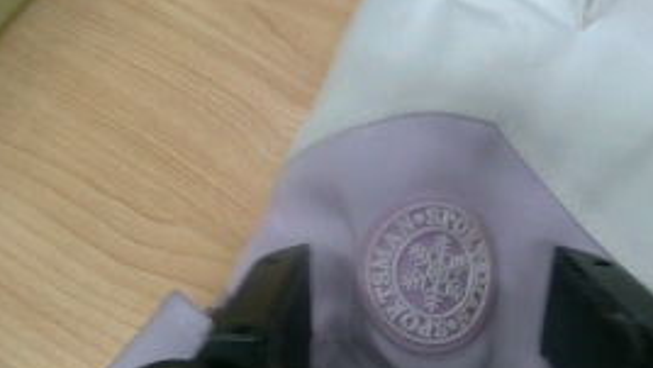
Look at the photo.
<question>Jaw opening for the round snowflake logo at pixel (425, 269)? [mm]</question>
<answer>27mm.</answer>
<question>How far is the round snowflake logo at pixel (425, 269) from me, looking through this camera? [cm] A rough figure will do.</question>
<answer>11cm.</answer>
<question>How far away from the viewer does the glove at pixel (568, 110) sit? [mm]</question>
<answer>125mm.</answer>
